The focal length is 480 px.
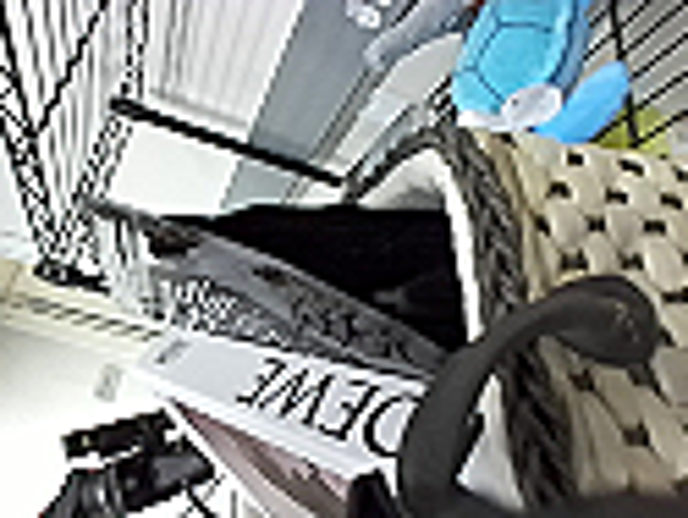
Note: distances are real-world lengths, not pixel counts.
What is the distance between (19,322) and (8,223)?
126.7cm

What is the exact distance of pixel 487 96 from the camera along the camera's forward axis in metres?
0.414

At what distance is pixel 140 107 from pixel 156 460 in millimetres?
561

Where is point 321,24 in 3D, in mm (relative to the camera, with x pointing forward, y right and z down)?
(630, -29, -306)

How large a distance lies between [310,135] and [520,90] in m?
0.501

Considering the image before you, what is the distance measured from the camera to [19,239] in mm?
1469

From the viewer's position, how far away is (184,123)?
2.574 ft

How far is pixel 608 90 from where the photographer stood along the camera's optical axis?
14.49 inches

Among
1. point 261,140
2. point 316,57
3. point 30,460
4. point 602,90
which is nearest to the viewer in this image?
point 602,90

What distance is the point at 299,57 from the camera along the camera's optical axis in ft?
2.273

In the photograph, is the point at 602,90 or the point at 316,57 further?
the point at 316,57

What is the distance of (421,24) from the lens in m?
0.444

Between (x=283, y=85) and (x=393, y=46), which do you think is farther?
(x=283, y=85)

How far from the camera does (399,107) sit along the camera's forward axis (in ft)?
2.563

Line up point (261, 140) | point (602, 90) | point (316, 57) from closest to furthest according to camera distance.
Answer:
1. point (602, 90)
2. point (316, 57)
3. point (261, 140)

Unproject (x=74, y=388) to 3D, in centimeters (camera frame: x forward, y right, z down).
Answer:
(244.4, -141.5, 67.9)

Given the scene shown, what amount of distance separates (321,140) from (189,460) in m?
0.578

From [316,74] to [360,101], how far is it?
9.4 centimetres

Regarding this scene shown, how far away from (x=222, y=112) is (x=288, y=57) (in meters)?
0.225

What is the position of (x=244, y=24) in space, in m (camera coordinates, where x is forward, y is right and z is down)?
(0.689, -0.143, -0.338)

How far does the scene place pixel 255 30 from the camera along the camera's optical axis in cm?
69.5

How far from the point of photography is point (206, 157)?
99.5 cm
